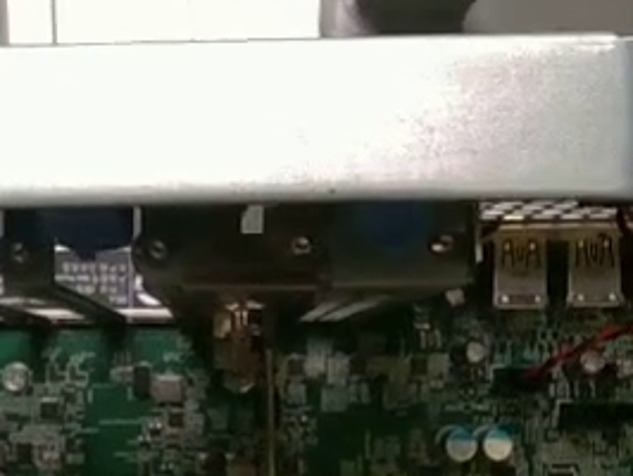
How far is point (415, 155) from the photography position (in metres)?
0.099

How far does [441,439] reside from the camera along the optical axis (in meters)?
0.244

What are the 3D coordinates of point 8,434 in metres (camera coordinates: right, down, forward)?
(-0.080, 0.051, 0.234)

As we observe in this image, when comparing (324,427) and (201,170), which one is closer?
(201,170)

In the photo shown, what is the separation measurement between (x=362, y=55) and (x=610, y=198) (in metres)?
0.029

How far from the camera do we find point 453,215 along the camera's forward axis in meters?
0.138

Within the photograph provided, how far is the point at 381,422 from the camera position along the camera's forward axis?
24.4cm

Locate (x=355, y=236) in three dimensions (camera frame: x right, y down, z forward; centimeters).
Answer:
(0.5, 0.0, 13.5)

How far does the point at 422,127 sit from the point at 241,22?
0.597 ft

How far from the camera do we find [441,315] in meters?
0.249

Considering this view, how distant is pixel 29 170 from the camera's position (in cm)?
9.5

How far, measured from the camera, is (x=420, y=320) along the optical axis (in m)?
0.248

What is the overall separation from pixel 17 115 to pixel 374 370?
6.48 inches

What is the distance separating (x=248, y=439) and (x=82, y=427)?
44mm

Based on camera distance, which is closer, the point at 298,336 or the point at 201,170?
the point at 201,170

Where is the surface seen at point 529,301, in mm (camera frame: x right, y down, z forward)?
(51, 16, 235)

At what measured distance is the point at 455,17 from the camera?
0.266 metres

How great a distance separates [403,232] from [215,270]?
0.088 feet

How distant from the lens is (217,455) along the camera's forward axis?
0.783ft

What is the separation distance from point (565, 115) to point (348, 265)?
0.045 metres
